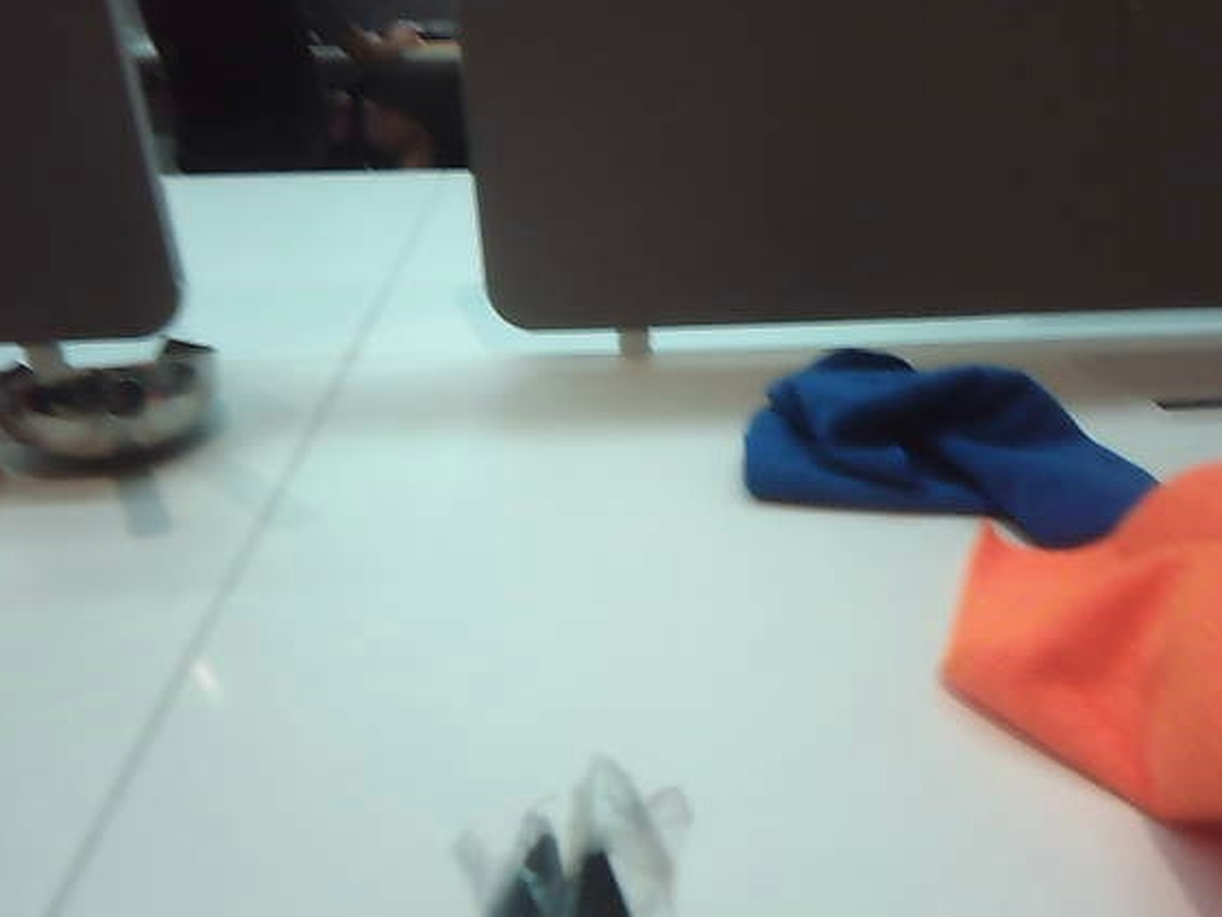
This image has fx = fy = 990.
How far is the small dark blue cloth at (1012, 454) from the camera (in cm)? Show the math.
Real span ≈ 20.3 cm
Endpoints: (754, 414), (1152, 477)
Span in pixels = √((1152 − 754)² + (477 − 414)²) = 403 px
Distance from the camera = focal length × real span / span in pixels = 990 × 20.3 / 403 = 49.9 cm
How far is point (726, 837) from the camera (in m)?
0.312
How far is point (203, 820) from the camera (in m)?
0.320
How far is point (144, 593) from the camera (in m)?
0.438
